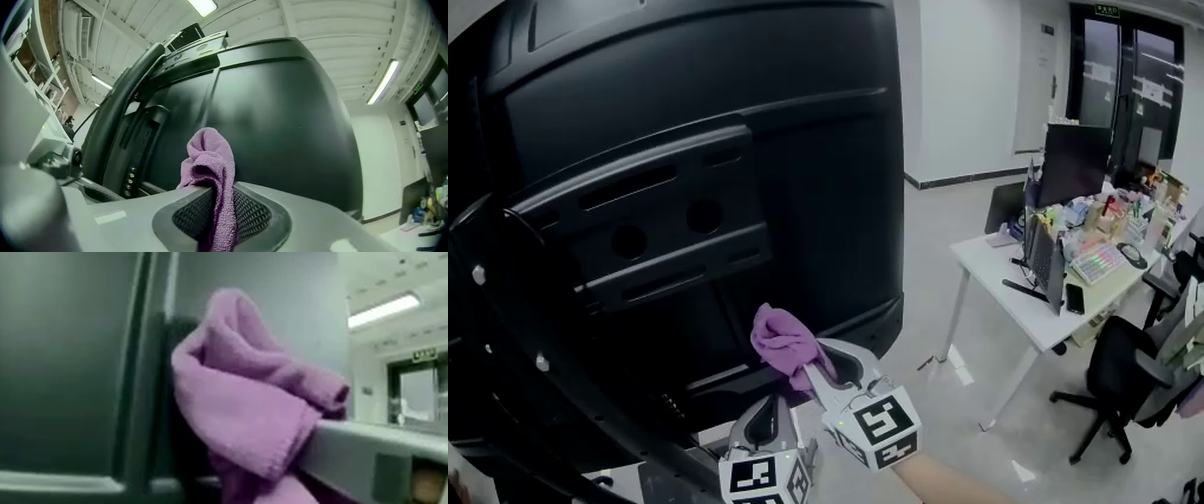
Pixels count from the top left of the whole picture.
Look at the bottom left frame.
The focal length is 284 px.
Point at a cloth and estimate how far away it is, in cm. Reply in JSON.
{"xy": [260, 424], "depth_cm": 13.2}
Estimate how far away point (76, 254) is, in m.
0.143
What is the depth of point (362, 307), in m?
2.789
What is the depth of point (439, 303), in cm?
264.5
